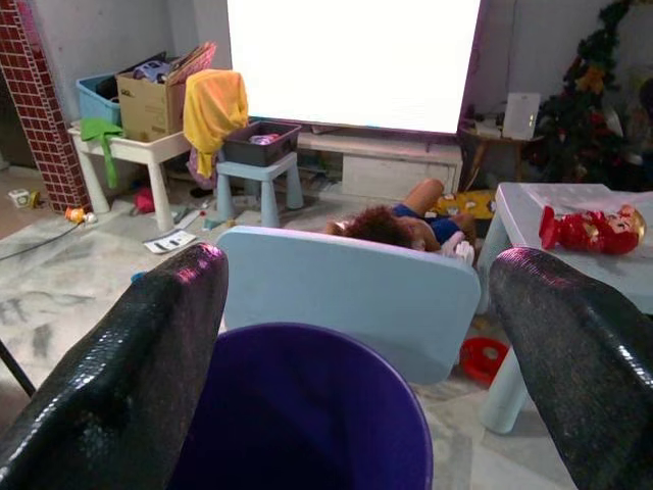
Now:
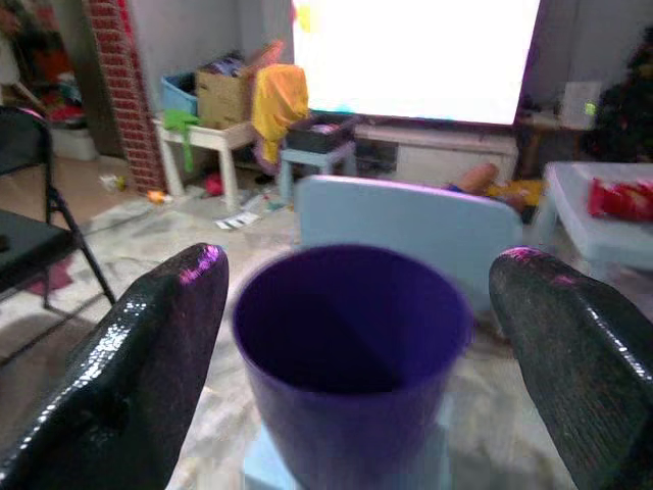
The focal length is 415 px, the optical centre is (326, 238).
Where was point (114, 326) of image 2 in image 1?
on the gripper
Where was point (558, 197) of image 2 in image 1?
[508, 221]
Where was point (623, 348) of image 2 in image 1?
on the gripper
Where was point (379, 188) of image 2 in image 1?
[315, 241]
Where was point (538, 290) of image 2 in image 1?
on the gripper
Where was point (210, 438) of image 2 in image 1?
out of view
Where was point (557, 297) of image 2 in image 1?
on the gripper
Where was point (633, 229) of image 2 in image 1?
[586, 262]
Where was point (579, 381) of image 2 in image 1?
on the gripper
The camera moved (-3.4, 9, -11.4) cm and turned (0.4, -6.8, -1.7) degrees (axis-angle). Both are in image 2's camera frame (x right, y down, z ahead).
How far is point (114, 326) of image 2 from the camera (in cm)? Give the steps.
Same point in image 1: it moves with the camera, so can't triangulate
Estimated depth: about 6.4 cm
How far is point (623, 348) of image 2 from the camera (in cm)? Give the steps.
Same point in image 1: it moves with the camera, so can't triangulate
Estimated depth: about 6.0 cm
